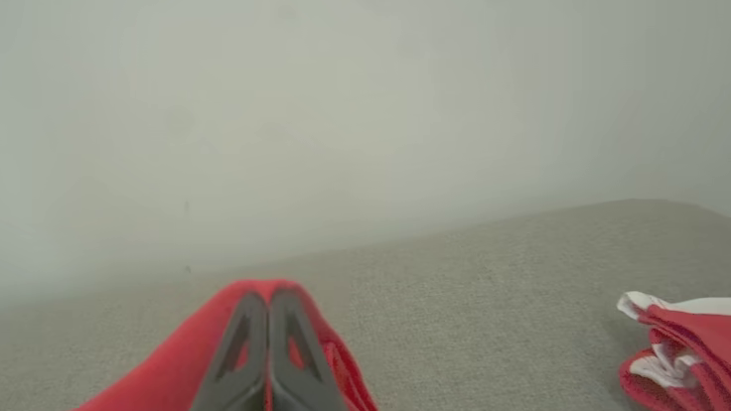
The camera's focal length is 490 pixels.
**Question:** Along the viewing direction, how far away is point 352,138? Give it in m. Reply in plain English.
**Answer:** Maybe 0.545 m.

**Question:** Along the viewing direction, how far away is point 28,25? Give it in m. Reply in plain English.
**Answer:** Maybe 0.441 m.

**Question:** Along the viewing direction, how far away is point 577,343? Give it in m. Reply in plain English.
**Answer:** Maybe 0.319 m.

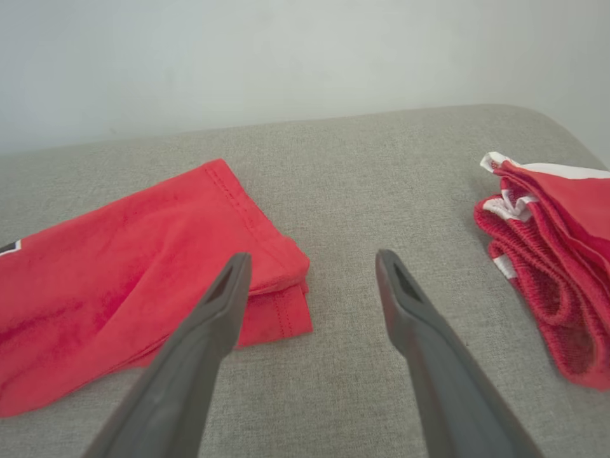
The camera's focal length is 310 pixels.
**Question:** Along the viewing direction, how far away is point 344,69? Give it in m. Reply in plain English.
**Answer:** Maybe 0.467 m.

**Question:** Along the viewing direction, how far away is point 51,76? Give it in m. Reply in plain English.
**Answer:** Maybe 0.455 m.

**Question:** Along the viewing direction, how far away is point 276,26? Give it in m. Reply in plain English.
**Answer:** Maybe 0.426 m.

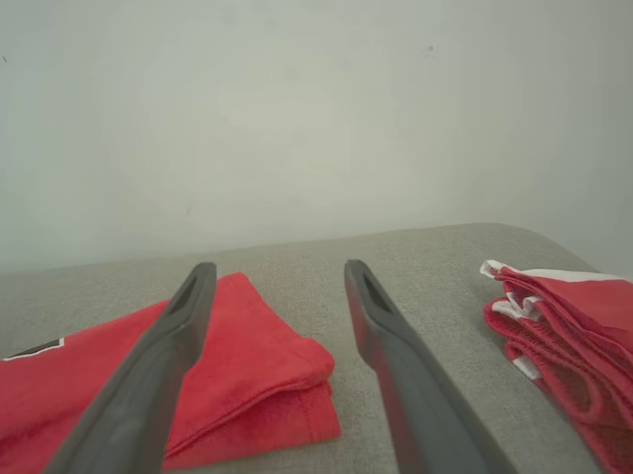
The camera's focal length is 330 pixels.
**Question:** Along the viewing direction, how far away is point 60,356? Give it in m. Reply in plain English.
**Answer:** Maybe 0.182 m.

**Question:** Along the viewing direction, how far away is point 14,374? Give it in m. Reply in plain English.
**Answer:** Maybe 0.164 m.

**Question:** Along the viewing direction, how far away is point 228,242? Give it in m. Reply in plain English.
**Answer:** Maybe 0.560 m.

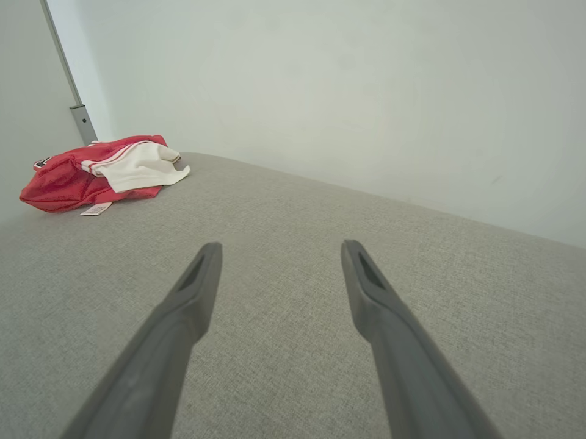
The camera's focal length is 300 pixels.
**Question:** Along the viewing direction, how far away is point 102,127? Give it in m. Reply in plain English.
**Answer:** Maybe 1.067 m.

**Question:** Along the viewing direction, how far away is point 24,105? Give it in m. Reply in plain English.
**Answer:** Maybe 0.859 m.

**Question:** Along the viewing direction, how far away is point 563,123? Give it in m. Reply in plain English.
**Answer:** Maybe 0.387 m.

